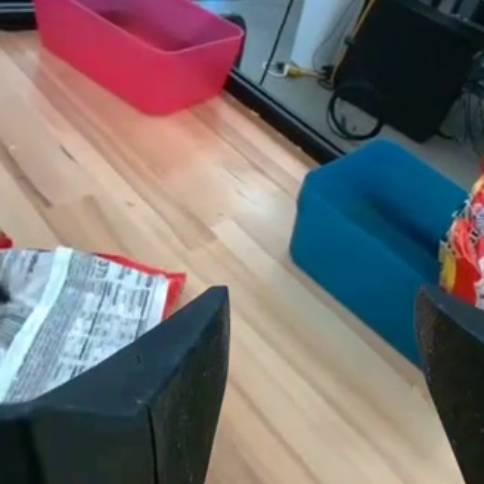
the blue bin located at column 377, row 204 left-right offset from the gripper axis	right 2.9 inches
the blue bin located at column 377, row 204 along-axis offset from the fingertips	12.5 inches
